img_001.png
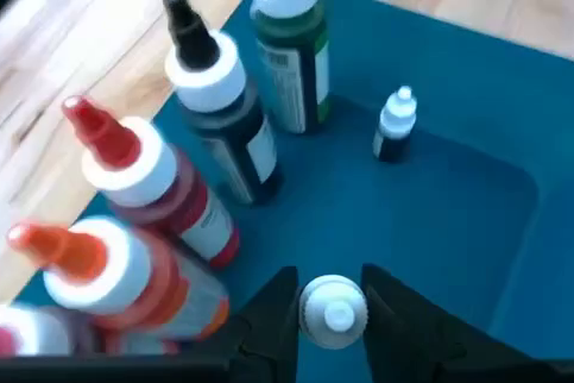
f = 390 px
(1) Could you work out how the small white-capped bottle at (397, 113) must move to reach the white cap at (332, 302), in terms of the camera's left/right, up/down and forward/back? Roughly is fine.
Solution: 4 centimeters left; 7 centimeters down; 9 centimeters back.
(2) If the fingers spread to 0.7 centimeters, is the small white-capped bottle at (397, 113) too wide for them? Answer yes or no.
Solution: Yes.
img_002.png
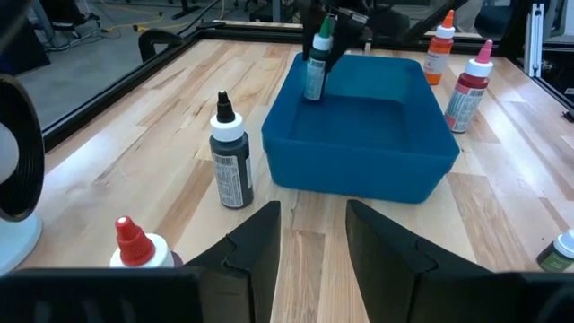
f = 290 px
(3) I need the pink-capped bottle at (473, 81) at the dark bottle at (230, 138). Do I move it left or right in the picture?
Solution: Left.
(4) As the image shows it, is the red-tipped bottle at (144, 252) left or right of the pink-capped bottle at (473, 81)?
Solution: Left.
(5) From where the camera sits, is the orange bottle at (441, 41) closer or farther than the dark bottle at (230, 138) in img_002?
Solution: Farther.
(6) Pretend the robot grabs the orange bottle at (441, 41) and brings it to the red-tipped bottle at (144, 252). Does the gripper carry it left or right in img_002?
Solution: Left.
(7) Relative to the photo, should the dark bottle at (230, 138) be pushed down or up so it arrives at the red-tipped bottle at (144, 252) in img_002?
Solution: Down.
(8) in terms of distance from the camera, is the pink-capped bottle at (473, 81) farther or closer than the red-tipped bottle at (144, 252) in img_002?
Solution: Farther.
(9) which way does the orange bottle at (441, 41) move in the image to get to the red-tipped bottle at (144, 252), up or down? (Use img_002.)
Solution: Down.
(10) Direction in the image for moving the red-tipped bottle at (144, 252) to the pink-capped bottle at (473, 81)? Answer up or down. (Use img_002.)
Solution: Up.
